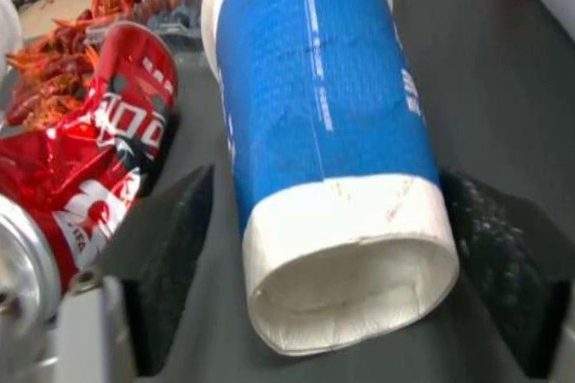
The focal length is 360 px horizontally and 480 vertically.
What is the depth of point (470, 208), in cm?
11.2
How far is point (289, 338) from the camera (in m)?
0.116
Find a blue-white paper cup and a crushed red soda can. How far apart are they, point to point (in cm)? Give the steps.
Blue-white paper cup: pixel (313, 100), depth ≈ 10.7 cm
Crushed red soda can: pixel (30, 203), depth ≈ 14.7 cm
Difference in the image plane ≈ 11.6 cm
Depth difference = 14.7 − 10.7 = 4.0 cm
Distance = √(difference in the image plane² + depth difference²) = √(11.6² + 4.0²) = 12.3 cm
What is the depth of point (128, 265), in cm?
9.1
